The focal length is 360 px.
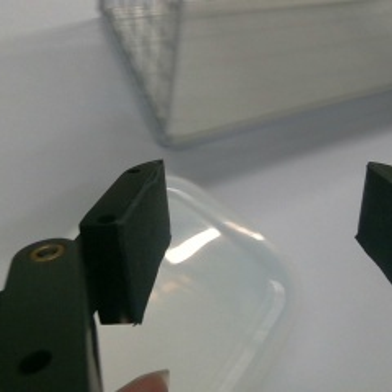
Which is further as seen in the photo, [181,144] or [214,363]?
[181,144]

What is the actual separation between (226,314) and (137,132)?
0.15 metres

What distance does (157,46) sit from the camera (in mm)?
308

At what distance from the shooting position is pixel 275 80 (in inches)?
12.61

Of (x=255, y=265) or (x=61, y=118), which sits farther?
(x=61, y=118)

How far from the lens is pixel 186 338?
0.22 m

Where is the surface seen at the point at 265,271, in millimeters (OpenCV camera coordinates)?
(49, 54, 247)

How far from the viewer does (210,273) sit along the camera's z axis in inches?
9.46

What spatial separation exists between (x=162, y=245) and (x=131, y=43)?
262 mm

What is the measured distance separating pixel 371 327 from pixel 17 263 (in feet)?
0.80

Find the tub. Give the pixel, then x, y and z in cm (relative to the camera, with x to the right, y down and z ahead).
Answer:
[222,301], at (1.8, 6.9, 23.3)

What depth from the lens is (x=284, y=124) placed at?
0.32 metres

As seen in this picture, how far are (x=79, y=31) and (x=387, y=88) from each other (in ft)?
1.01

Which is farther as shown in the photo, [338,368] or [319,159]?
[319,159]

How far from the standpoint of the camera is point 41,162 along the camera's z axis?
0.26 metres

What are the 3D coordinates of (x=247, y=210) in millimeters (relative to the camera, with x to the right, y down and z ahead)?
(40, 11, 268)

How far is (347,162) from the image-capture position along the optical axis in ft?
1.01

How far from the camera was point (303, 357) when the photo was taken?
0.732 ft
